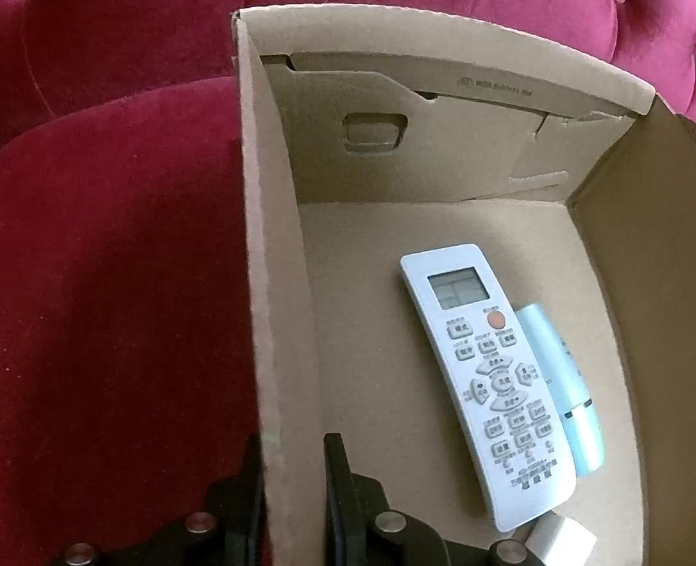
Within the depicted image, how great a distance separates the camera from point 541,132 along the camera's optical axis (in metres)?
0.18

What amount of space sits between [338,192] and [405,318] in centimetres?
7.6

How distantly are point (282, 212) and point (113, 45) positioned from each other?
0.29 m

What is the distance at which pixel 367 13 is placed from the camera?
0.401ft

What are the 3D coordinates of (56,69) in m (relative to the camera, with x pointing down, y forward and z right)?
(-0.200, 0.236, -0.235)

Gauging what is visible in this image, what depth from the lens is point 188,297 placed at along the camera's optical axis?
18.3cm

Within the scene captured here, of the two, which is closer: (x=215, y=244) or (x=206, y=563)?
(x=206, y=563)

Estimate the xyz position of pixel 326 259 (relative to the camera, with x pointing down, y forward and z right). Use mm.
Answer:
(-12, 200, -11)

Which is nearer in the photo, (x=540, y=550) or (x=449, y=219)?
(x=540, y=550)

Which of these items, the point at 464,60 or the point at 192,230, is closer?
the point at 464,60

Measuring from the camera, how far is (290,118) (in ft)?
0.53

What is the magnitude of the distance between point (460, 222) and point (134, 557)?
218 millimetres

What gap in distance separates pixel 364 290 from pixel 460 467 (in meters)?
0.10

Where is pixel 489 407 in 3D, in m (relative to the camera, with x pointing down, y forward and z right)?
(0.050, 0.154, 0.061)

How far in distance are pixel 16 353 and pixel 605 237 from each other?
357 mm

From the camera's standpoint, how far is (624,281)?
203 mm

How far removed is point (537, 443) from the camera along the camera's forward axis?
14.7cm

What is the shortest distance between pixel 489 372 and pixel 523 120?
0.413 feet

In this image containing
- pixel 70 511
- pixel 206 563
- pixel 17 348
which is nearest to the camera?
pixel 206 563

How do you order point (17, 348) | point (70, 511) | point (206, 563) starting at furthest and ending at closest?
point (17, 348), point (70, 511), point (206, 563)

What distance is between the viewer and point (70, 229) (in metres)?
0.20

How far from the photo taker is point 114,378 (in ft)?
0.52

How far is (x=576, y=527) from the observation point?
0.13m
